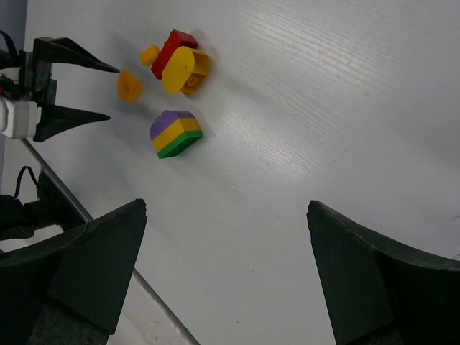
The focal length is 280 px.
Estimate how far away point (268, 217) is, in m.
0.350
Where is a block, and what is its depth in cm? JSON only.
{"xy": [175, 134], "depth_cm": 36.9}
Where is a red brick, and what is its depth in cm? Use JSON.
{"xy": [172, 49], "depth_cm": 34.9}
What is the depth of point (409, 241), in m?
0.268
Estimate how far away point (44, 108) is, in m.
0.381
